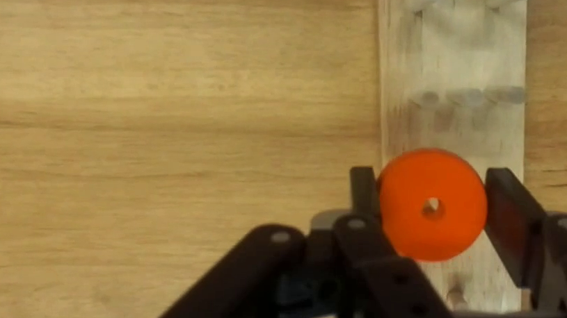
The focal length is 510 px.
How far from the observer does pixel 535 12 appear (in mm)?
186

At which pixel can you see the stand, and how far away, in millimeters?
(461,46), 186 millimeters

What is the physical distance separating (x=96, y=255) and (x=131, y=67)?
0.261 ft

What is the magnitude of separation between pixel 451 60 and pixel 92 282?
17.2 centimetres

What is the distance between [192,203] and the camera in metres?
0.213

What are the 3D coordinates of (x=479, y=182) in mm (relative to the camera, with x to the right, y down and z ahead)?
(61, 8, 154)

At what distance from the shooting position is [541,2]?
185 mm

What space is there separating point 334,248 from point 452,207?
0.051m

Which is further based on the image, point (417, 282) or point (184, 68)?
point (184, 68)

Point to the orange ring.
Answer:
[408, 205]

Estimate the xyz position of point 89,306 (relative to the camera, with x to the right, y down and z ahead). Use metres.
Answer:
(-0.080, 0.062, 0.226)

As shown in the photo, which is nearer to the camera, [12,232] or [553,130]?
[553,130]

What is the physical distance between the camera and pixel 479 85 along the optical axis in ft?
0.616

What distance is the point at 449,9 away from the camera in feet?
0.605

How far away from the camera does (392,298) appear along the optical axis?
0.090m

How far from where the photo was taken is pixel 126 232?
0.717 ft

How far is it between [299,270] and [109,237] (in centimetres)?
12.7

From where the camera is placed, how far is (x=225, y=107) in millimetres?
205

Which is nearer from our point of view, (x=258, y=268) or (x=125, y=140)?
(x=258, y=268)
